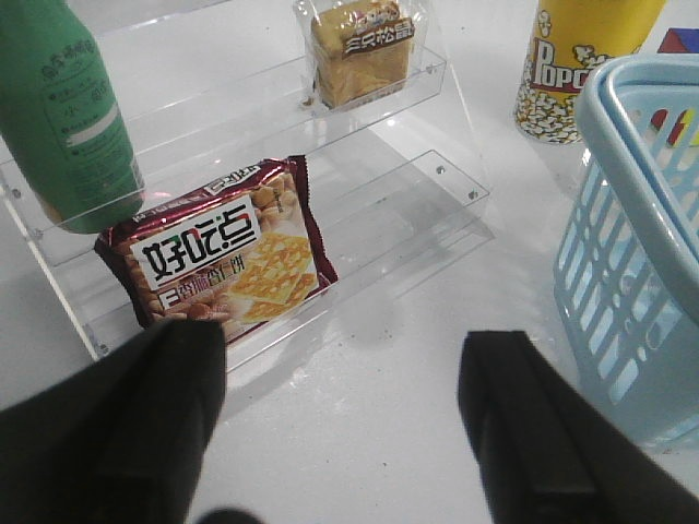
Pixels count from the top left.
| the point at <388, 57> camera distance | 42.5cm |
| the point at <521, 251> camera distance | 48.9cm |
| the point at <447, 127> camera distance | 61.1cm |
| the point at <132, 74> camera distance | 66.2cm |
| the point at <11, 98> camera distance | 27.7cm |
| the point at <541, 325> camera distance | 43.8cm |
